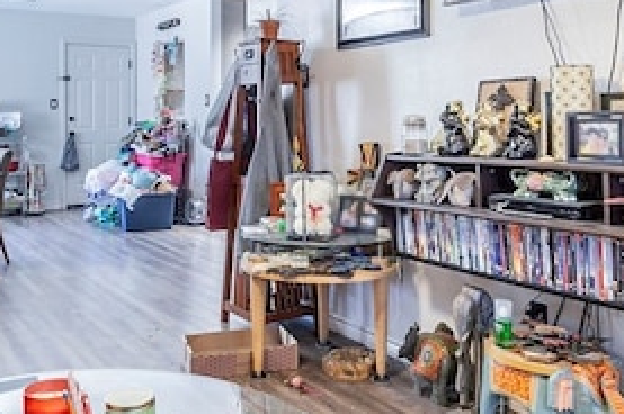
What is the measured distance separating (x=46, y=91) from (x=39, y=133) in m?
0.54

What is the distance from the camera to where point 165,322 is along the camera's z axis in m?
4.07

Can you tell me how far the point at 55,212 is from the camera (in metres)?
8.60

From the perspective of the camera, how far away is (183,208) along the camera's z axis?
7.75 meters

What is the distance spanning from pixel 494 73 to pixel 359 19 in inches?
37.6

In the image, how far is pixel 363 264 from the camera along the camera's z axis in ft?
10.4

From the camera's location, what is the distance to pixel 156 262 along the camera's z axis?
5.71 metres

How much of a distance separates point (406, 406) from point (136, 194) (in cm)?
470

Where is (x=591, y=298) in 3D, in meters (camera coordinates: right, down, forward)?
(0.88, 0.28, 2.30)

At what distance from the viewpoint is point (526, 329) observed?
2589 mm

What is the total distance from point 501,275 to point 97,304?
2743 millimetres

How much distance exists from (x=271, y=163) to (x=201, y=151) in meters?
4.26

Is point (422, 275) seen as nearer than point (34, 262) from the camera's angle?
Yes

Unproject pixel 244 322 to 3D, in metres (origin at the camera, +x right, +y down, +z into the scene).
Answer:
(-0.39, 0.65, 4.15)

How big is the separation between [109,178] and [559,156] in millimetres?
5945

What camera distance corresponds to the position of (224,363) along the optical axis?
10.5 ft

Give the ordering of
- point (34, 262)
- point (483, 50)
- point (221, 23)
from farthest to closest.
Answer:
point (221, 23), point (34, 262), point (483, 50)

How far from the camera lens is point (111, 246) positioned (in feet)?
20.9

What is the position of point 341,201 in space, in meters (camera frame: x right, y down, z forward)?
(0.13, -0.04, 3.14)

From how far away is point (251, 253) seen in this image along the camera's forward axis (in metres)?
3.42

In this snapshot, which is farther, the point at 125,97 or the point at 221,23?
the point at 125,97

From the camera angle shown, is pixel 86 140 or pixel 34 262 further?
pixel 86 140

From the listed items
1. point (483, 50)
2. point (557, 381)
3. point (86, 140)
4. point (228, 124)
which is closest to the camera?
point (557, 381)
